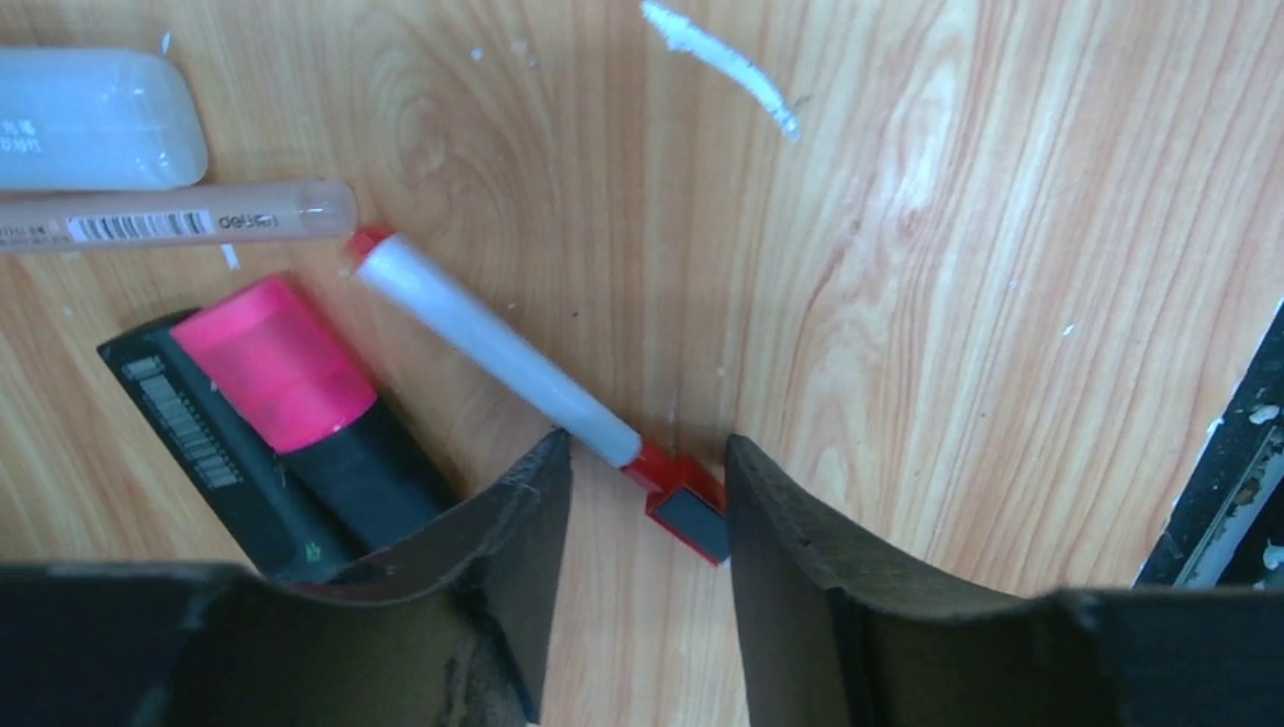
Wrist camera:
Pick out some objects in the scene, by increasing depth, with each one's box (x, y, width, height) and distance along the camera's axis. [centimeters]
translucent white bottle: [0, 47, 207, 144]; 11.1 cm
clear plastic tube: [0, 180, 357, 74]; 12.1 cm
black and pink bottle: [171, 276, 286, 274]; 12.9 cm
red and white marker: [347, 227, 383, 336]; 14.9 cm

